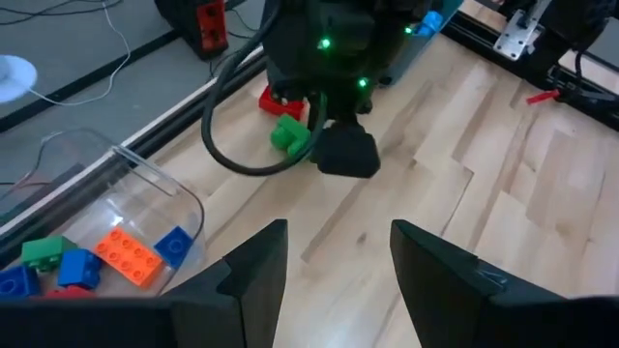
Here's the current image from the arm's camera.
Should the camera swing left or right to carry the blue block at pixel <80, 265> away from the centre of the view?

Right

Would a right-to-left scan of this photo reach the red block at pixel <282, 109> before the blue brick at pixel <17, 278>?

Yes

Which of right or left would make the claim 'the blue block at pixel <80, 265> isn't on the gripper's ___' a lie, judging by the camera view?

Left

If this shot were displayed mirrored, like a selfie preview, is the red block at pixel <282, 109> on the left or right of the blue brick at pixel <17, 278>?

Left

